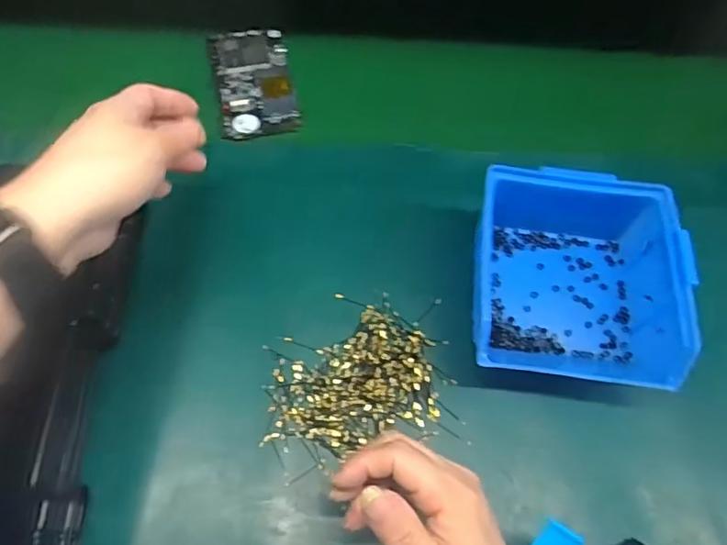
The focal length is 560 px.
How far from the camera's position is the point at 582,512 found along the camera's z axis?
1.108 ft

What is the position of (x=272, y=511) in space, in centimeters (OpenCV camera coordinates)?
(-5.4, 14.1, 33.2)

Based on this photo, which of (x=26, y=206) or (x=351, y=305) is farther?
(x=351, y=305)

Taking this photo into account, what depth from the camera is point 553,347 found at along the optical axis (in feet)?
1.260

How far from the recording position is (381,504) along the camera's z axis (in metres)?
0.241

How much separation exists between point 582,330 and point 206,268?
0.269 metres

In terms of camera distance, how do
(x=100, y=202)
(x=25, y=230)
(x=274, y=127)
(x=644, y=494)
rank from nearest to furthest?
(x=25, y=230)
(x=100, y=202)
(x=644, y=494)
(x=274, y=127)

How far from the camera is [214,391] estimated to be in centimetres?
36.6

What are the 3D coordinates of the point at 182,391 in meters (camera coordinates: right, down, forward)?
(-0.118, 0.077, 0.366)

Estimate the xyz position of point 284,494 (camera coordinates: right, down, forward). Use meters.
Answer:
(-0.047, 0.133, 0.335)

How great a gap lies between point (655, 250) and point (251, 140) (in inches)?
12.46

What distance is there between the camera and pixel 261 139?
46.8cm

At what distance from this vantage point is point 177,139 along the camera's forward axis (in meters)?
0.298

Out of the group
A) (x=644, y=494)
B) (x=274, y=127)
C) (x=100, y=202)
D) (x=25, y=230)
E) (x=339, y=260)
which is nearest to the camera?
(x=25, y=230)

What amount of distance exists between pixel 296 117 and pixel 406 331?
0.707 ft

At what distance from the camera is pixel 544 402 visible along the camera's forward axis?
1.233 feet

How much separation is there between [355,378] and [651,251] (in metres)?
0.217

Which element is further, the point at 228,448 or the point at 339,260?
the point at 339,260

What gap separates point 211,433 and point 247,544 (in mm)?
69

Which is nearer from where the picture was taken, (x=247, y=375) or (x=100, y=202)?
(x=100, y=202)

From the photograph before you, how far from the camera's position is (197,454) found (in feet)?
1.153

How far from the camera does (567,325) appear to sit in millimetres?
392

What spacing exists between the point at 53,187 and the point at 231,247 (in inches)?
6.96
